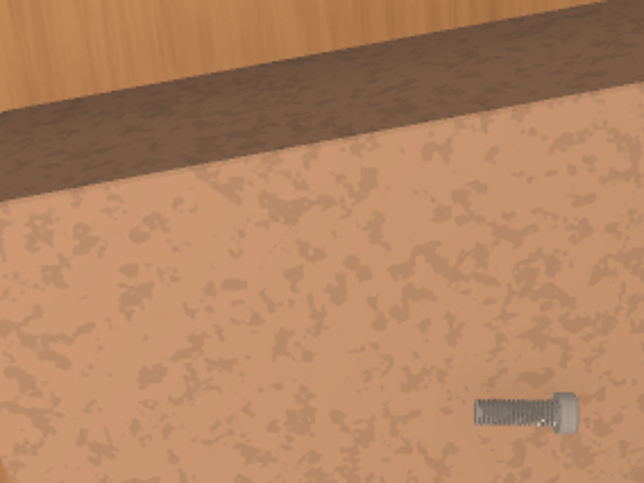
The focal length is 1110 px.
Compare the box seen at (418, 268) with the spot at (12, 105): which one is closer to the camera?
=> That would be the box seen at (418, 268).
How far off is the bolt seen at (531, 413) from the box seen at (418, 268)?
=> 4.1 cm
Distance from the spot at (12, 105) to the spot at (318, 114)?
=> ~9.4 cm
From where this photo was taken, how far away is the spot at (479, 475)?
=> Maybe 25.6 cm.
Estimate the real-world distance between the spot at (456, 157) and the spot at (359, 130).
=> 2.1 cm or so.
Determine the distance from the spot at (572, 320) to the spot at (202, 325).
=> roughly 7.9 cm
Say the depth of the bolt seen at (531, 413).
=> Roughly 24.1 cm from the viewpoint.
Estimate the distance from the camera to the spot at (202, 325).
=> 23.9 cm or so.
